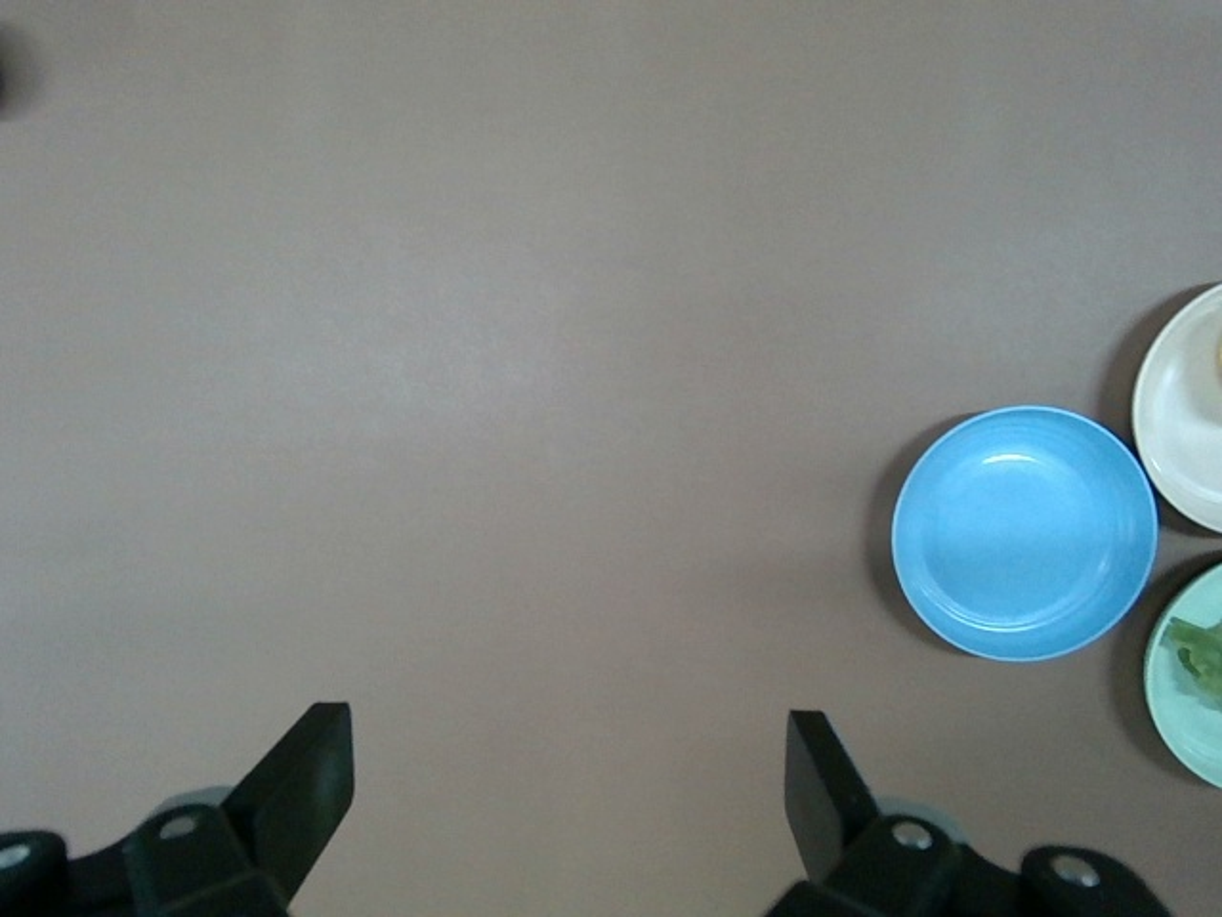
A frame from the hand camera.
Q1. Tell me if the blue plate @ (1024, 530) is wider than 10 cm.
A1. yes

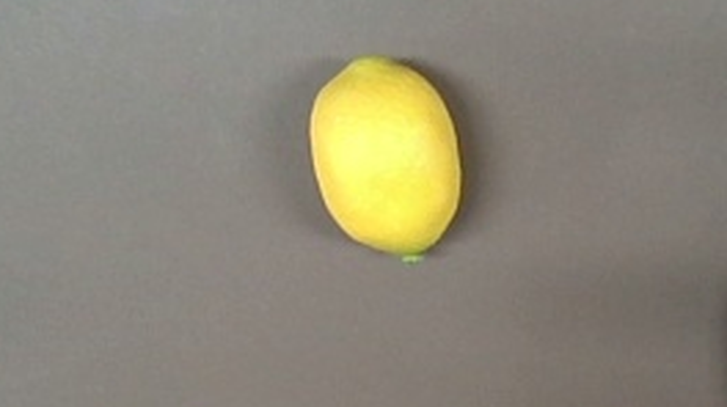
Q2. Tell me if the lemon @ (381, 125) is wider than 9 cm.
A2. no

